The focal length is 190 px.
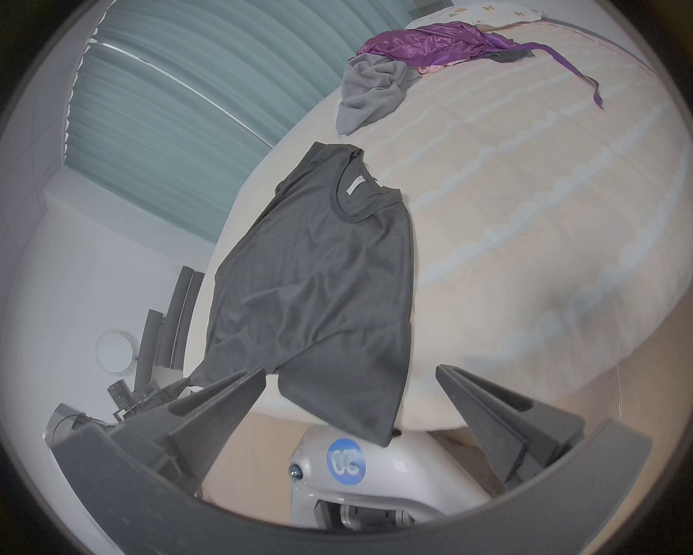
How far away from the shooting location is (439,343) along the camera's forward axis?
0.123 metres

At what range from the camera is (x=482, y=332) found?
0.107m

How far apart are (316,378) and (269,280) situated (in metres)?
0.196

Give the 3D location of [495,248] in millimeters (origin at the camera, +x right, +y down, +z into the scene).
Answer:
(113, -22, 118)

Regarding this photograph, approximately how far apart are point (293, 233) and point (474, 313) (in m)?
0.291

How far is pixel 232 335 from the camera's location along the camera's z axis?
1.094ft

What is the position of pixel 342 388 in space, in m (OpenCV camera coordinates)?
(-0.003, 0.102, 0.156)

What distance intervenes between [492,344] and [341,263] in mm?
164

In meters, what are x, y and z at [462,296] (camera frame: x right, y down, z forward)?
(0.086, 0.014, 0.124)

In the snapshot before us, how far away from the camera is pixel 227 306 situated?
412mm

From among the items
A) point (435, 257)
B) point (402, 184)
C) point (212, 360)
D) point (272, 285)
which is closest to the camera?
point (435, 257)

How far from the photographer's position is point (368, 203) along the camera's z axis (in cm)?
21.6

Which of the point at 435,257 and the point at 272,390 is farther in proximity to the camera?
the point at 272,390

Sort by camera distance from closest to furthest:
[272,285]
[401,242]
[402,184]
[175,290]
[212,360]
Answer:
[401,242] < [402,184] < [272,285] < [212,360] < [175,290]

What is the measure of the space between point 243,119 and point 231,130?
0.150m

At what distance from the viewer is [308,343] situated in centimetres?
20.1

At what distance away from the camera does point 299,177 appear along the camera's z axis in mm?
382

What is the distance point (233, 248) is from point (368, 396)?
1.905 ft

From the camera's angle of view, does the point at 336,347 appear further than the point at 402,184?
No

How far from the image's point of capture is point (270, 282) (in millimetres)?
305

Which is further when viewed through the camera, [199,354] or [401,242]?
[199,354]

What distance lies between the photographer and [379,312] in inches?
6.37

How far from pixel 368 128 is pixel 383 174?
17.4cm
